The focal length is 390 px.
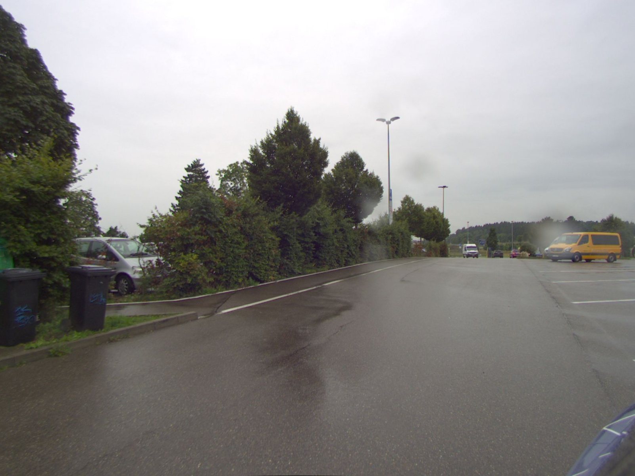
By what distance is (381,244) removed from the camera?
84.4 ft

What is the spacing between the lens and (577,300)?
31.8 ft

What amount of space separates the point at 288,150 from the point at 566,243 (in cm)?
2579

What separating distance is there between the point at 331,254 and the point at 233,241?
24.6 ft

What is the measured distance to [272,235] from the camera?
1316 cm

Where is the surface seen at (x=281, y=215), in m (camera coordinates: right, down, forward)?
(-1.51, -0.92, 16.45)

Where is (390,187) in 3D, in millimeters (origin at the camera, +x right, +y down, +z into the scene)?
(5586, -3775, 30491)

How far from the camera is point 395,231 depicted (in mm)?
29176

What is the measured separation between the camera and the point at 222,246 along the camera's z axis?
35.5 feet

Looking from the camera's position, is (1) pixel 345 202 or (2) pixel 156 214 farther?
(1) pixel 345 202

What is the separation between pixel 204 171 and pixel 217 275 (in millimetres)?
49482

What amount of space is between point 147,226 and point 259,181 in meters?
6.32

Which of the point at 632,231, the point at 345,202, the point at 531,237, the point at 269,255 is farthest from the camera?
the point at 632,231

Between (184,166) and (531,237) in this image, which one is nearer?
(531,237)

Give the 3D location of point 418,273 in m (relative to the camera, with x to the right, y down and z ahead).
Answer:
(3.89, 1.33, 15.44)

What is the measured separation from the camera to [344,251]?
19.4 metres

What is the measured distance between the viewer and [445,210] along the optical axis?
5882 centimetres

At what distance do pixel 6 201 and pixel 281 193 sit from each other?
34.6 feet

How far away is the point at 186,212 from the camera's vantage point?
1096 cm

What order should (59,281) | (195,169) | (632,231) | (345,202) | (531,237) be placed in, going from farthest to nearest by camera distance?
1. (632,231)
2. (195,169)
3. (531,237)
4. (345,202)
5. (59,281)

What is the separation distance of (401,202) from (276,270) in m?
24.3

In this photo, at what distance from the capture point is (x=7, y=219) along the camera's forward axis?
5.21 meters

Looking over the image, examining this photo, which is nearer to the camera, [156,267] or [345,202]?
[156,267]
